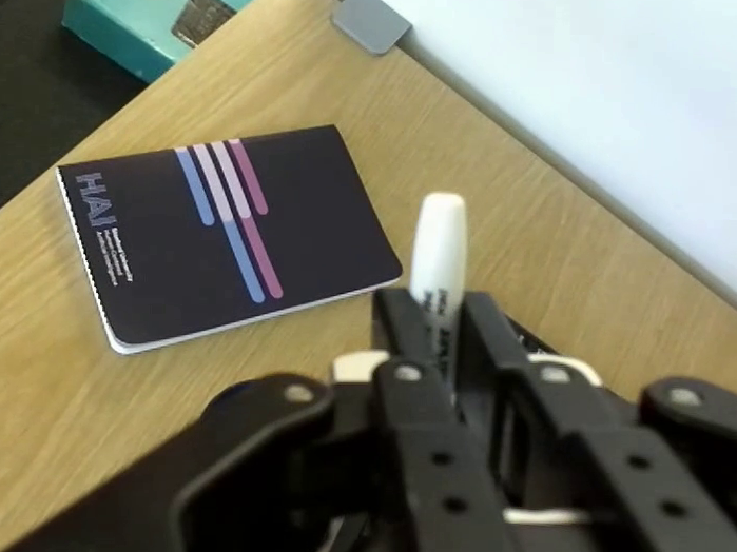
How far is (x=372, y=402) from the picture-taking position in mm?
128

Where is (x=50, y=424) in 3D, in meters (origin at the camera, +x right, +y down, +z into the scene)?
(-0.179, 0.083, 0.423)

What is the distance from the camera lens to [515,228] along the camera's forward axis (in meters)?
0.628

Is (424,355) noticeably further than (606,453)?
Yes

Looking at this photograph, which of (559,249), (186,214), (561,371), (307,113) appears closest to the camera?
(561,371)

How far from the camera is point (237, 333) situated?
0.494 m

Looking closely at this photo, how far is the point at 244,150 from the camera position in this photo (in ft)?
1.768

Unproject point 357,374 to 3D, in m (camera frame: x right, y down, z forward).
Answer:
(-0.002, 0.018, 0.140)

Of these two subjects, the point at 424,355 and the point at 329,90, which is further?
the point at 329,90

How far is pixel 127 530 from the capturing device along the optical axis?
0.089 metres

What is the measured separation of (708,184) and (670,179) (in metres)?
0.028

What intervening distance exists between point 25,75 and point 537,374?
2.510ft

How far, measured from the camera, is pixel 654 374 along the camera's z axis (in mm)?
622

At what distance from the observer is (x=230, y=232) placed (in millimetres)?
508

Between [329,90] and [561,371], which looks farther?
[329,90]

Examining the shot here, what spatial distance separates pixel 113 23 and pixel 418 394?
76.8 cm

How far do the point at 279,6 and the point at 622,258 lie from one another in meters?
0.352

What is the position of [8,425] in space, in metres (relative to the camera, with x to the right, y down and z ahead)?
(-0.198, 0.082, 0.414)

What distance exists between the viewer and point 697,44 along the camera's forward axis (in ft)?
1.877

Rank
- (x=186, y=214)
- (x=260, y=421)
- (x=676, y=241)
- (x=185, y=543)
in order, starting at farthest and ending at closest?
(x=676, y=241), (x=186, y=214), (x=260, y=421), (x=185, y=543)

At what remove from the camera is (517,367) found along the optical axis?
0.136 metres

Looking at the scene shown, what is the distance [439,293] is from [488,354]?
0.093 ft

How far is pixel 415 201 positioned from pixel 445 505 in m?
0.515
